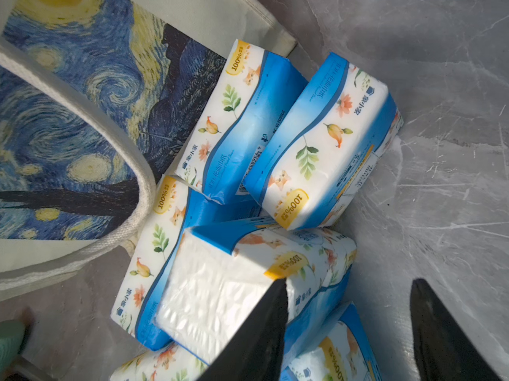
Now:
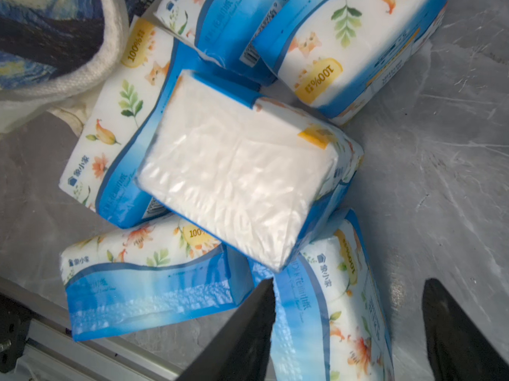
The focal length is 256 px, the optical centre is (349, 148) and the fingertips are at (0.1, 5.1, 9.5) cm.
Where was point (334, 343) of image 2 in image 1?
out of view
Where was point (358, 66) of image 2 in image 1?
[320, 191]
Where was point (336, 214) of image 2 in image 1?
[334, 313]
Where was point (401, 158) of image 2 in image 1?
[390, 247]
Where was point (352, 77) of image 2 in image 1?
[318, 201]
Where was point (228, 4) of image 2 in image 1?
[223, 157]
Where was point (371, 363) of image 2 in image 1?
out of view
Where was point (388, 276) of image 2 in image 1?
[401, 373]
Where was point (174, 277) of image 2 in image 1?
out of view
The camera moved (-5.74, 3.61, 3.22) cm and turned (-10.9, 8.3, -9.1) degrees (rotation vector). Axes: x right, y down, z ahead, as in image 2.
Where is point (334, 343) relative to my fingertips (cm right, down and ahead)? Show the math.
In image 1: out of view, so can't triangulate
Estimated depth ≈ 15.7 cm
Right of the camera ≈ -0.9 cm
Down from the camera ≈ 11.2 cm
From the fingertips = (right, down, depth) - fingertips = (-0.9, 11.2, 15.7) - (0.1, 5.1, 9.5) = (-1.0, 6.1, 6.2) cm
Would the fingertips close on that exact spot? no
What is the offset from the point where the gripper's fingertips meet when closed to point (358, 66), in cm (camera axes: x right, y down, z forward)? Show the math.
In image 1: (320, 191)
Lens distortion: small
Corrected for the turn = (320, 191) rotated by (10.9, -8.3, 9.1) degrees = (279, 134)
Disparity in x = 279 - 358 = -79 px
Pixels from centre = 279 - 349 = -70 px
Depth = (focal length * move right - pixels from centre * move ahead) / disparity = (256 * (-5.74) - (-70) * 3.22) / (-79) = (-1469.44 - (-225.4)) / (-79) = -1244.04 / (-79) = 15.7 cm
Right of the camera ≈ 0.5 cm
Down from the camera ≈ -4.7 cm
From the fingertips = (right, down, depth) - fingertips = (0.5, -4.7, 15.7) - (0.1, 5.1, 9.5) = (0.4, -9.8, 6.2) cm
Would the fingertips close on that exact spot? no
